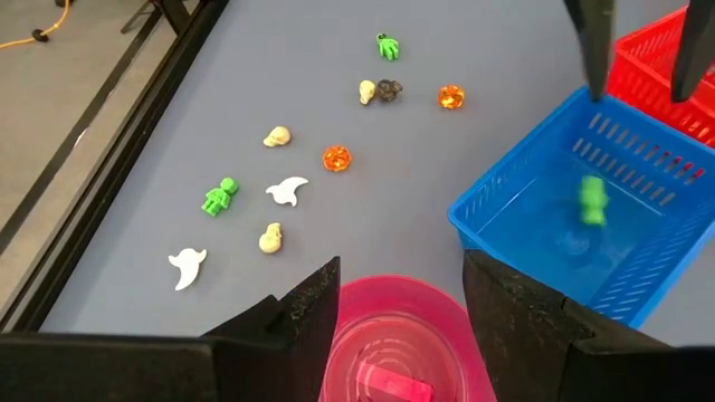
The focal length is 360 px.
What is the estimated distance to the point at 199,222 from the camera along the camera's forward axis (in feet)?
1.004

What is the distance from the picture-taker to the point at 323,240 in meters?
0.286

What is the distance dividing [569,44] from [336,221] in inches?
11.66

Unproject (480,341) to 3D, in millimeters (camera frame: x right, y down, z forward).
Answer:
(30, 34, 91)

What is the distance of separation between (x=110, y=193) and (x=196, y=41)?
0.205 meters

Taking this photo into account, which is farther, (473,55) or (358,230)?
(473,55)

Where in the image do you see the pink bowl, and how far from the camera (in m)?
(403, 324), 0.243 m

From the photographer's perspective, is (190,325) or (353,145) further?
(353,145)

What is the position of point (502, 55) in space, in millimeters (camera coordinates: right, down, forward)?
(143, -151, 363)

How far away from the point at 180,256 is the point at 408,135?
0.215 meters

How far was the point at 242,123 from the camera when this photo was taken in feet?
1.166

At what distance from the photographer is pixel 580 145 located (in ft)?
0.936

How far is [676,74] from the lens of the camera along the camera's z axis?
7.07 inches

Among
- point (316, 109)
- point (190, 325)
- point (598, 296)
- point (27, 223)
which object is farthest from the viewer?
point (27, 223)

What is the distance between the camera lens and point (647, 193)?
0.266 meters

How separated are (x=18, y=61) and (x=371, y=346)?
2598 millimetres

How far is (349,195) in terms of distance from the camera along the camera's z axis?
30.3 cm

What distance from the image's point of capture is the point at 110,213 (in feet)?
1.051
